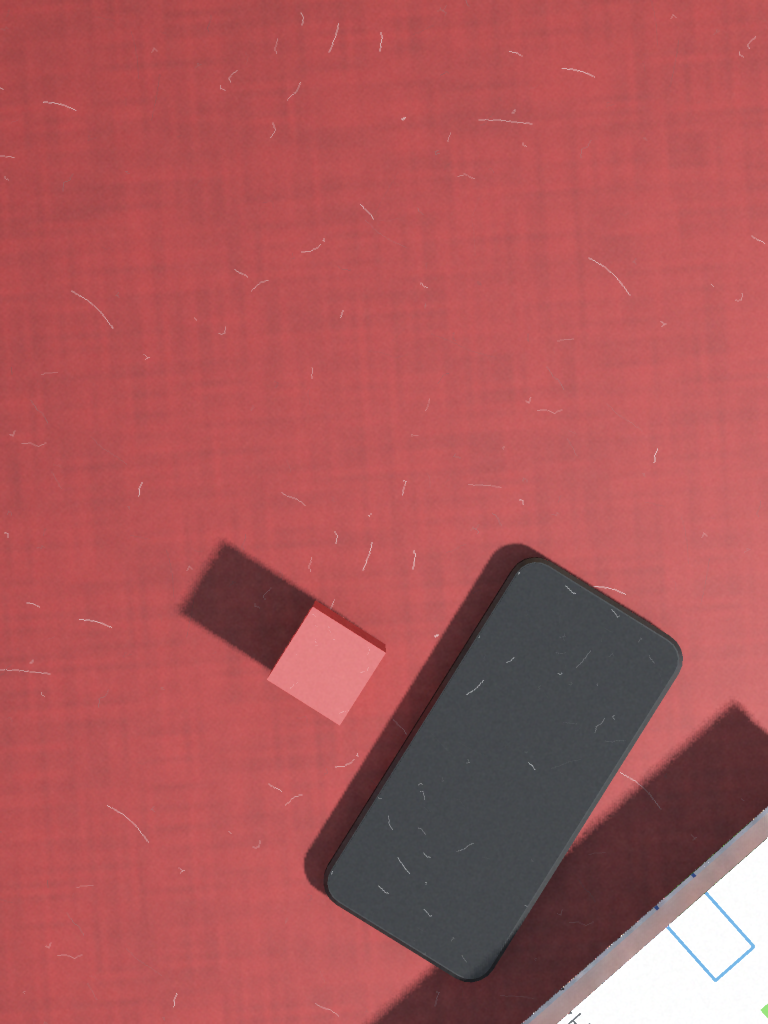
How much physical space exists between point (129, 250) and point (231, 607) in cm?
13.1

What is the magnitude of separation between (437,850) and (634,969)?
0.079 meters

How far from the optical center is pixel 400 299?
0.735m

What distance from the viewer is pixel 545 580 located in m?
0.730

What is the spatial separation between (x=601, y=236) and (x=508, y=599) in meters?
0.132

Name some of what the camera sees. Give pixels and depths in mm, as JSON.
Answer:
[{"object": "phone", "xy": [502, 769], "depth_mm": 732}]

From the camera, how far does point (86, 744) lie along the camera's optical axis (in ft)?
2.428

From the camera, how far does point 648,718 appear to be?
733 mm

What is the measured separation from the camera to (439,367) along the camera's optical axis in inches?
28.97

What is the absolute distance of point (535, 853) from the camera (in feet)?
2.406

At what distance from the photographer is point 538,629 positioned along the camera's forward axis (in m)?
0.731

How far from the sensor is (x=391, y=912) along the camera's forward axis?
2.408ft

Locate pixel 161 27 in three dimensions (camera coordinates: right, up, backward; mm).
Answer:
(-78, 170, -732)

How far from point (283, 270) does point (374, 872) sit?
21.4 cm

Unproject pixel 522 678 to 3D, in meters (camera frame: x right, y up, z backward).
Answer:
(0.048, -0.058, -0.731)
